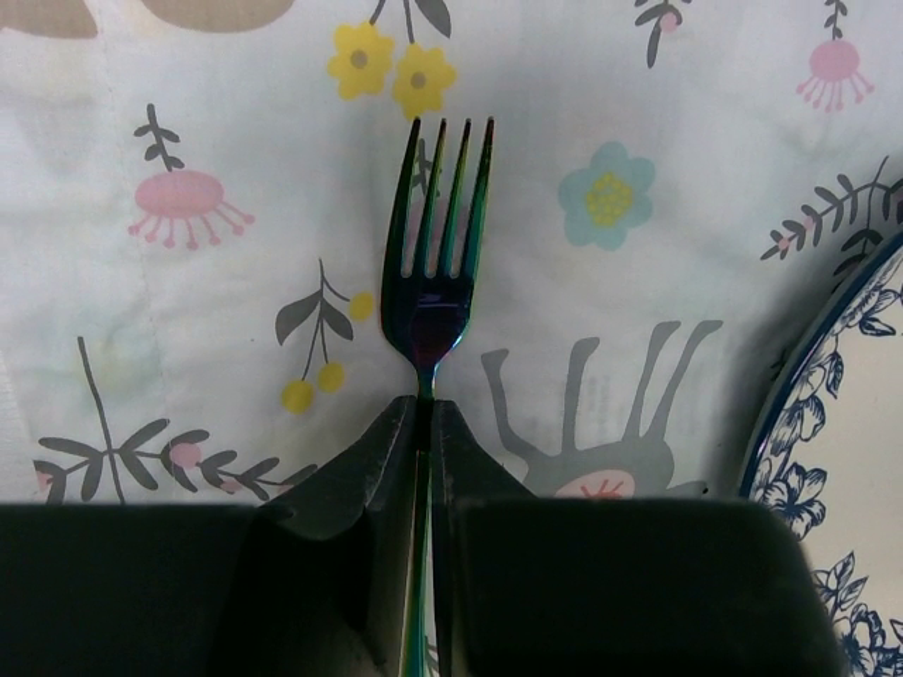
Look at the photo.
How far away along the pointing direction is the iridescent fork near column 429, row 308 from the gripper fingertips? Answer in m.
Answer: 0.011 m
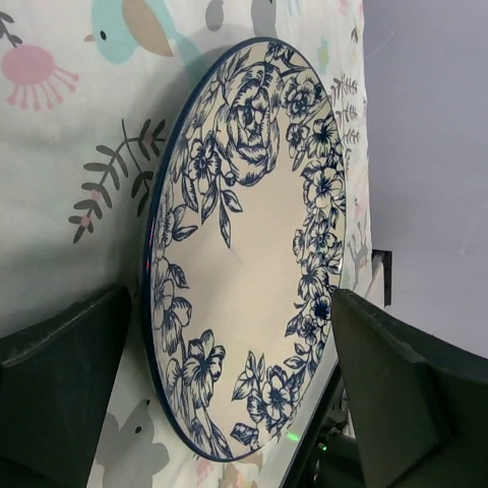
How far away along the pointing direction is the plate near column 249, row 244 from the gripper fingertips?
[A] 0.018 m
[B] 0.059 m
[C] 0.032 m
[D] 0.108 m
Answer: B
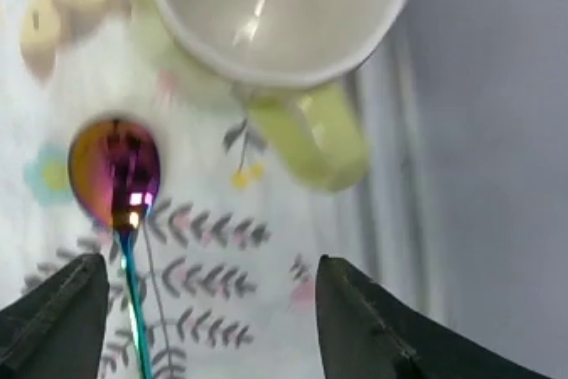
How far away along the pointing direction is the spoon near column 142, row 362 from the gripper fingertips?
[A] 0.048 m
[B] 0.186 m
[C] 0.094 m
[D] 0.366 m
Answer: A
